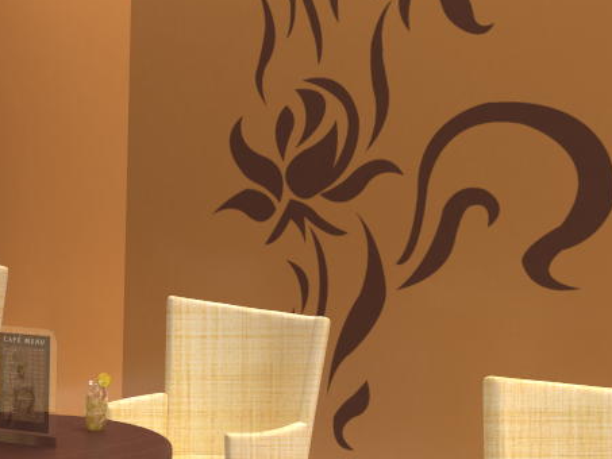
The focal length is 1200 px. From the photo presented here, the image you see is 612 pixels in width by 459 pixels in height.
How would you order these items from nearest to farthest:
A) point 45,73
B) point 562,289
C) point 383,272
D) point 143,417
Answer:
point 562,289 → point 143,417 → point 383,272 → point 45,73

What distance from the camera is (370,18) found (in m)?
4.47

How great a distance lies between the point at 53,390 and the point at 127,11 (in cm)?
282

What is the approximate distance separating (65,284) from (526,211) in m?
3.05

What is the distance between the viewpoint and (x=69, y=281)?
6.18 metres

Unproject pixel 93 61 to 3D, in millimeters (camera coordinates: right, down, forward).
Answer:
(-1048, -828, 5974)

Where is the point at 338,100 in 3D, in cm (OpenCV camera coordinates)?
(12, -49, 461)

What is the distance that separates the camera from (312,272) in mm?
4724

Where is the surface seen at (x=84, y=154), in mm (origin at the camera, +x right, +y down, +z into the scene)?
(-1113, -374, 6051)

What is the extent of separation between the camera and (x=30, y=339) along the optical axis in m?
3.36

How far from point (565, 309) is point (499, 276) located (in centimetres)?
29

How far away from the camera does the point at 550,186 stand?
3.83m

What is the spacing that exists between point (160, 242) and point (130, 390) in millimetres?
766

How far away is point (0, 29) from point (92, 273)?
1644 millimetres

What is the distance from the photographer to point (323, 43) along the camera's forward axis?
4.67 m

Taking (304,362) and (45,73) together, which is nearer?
(304,362)

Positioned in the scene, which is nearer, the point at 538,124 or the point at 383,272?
the point at 538,124

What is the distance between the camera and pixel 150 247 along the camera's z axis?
220 inches

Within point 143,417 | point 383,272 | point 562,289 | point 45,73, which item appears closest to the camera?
point 562,289

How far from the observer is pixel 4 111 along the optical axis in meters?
6.71

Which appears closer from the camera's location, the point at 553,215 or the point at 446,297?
the point at 553,215

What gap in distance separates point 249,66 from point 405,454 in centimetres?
175

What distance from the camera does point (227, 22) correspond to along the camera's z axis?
5134mm
